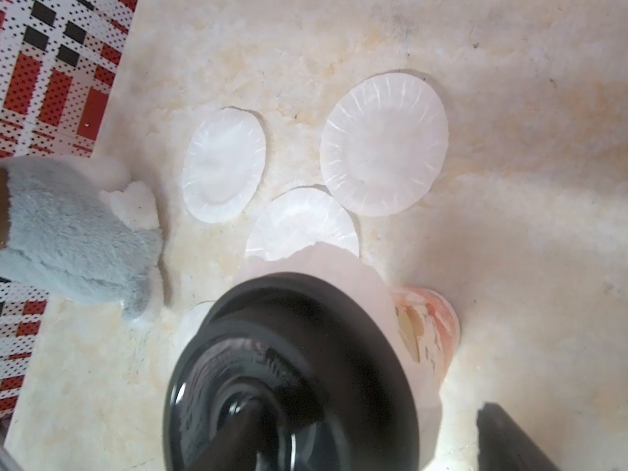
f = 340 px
Operator: In the actual world, the black lid @ x=293, y=391 is how far from the surface at x=576, y=337? Tell me briefly.
Robot: Approximately 8.5 inches.
Operator: please estimate depth for the black lid @ x=293, y=391
Tell me briefly.
Robot: The camera is 3.5 inches from the black lid @ x=293, y=391.
Operator: Please determine how far apart the surface at x=36, y=364 and the surface at x=284, y=145 are. Tell me briefly.
Robot: About 17.7 inches, straight-line.
Operator: How far does the surface at x=445, y=417 lie from the point of view of this shot? Tell me briefly.
Robot: I'd say 9.3 inches.
Operator: Is the surface at x=386, y=132 more than 20 inches from where the picture was taken?
Robot: No.
Operator: Find the distance between the surface at x=240, y=127 and the surface at x=445, y=417. Tell me briefly.
Robot: It comes to 12.6 inches.
Operator: What's the z-distance of the surface at x=240, y=127 from the camera? Tell me briefly.
Robot: It's about 14.7 inches away.
Operator: Camera-to-surface at x=36, y=364 range? Tell me briefly.
Robot: The camera is 20.1 inches from the surface at x=36, y=364.
